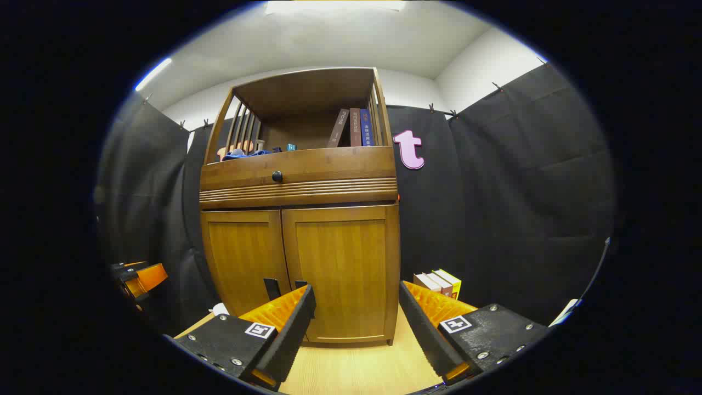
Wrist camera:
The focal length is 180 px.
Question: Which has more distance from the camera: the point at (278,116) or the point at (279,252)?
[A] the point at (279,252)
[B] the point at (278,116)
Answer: [B] the point at (278,116)

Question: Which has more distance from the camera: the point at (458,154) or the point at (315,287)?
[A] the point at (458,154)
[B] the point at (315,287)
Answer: [A] the point at (458,154)

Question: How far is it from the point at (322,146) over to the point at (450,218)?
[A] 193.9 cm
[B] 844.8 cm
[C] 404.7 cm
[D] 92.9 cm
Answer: [D] 92.9 cm

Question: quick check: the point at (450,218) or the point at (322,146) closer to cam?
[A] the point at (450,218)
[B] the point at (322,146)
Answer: [B] the point at (322,146)

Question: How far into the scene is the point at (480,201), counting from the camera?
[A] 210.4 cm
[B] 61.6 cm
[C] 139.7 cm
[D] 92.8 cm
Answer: [D] 92.8 cm

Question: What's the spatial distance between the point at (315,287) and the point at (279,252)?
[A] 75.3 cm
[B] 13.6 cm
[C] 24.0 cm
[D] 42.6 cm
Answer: [B] 13.6 cm

